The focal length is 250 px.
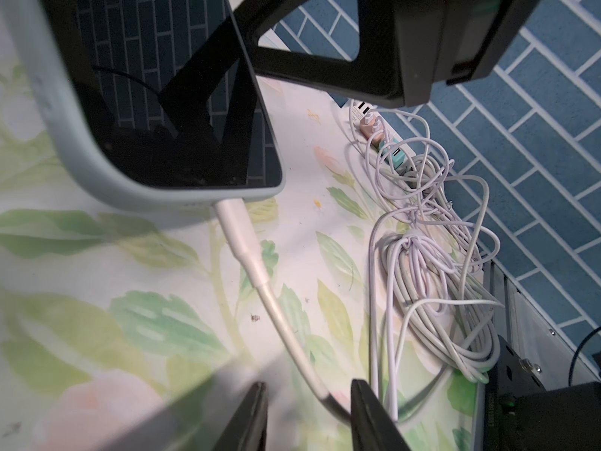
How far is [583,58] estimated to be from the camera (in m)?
0.323

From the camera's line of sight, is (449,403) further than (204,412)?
Yes

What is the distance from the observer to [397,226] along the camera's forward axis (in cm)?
28.7

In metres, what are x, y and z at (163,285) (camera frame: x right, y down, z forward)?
(-0.062, 0.026, 0.115)

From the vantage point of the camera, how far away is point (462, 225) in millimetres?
362

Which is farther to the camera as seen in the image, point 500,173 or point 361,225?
point 500,173

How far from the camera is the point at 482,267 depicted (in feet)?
1.271

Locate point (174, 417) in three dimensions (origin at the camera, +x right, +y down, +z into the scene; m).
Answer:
(-0.046, 0.066, 0.090)

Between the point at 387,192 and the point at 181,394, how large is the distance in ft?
0.983

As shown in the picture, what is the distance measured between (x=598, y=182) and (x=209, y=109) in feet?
1.659

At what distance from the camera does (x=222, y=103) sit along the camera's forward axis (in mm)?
99

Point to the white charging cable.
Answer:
(278,315)

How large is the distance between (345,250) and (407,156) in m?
0.275

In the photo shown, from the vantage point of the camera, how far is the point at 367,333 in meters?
0.167

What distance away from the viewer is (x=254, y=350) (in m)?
0.119

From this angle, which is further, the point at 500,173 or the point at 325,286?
the point at 500,173

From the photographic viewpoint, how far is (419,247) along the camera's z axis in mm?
239

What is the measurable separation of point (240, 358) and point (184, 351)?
0.024 meters
